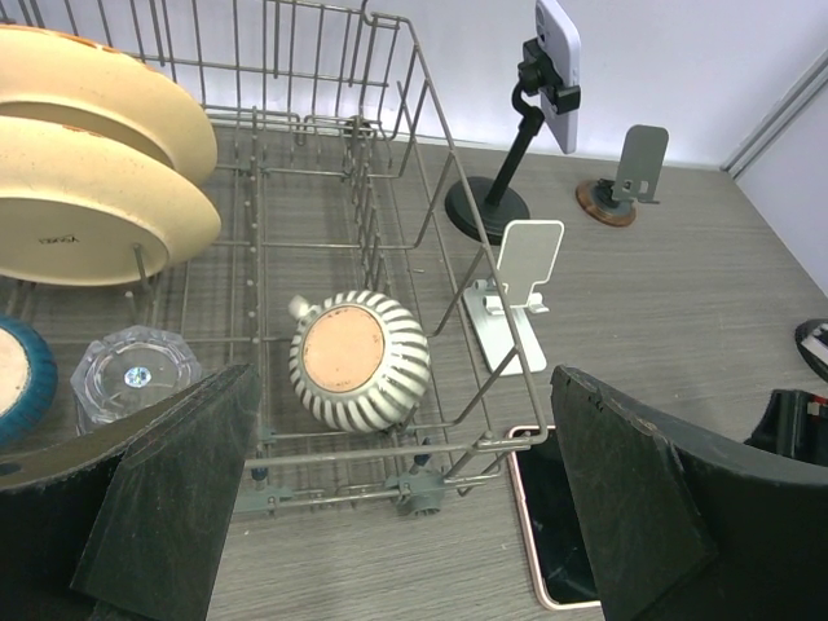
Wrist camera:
Prompt: If the phone at pixel (556, 550) were removed, would the number of items to the left of the gripper, from the camera's view, go down?
Response: no

Prompt: Is the plate at pixel (65, 78) most distant from the left or right edge of the photo?
Response: right

Prompt: If the gripper needs to reach the phone at pixel (556, 550), does it go right or left from the camera's viewpoint?
Response: right

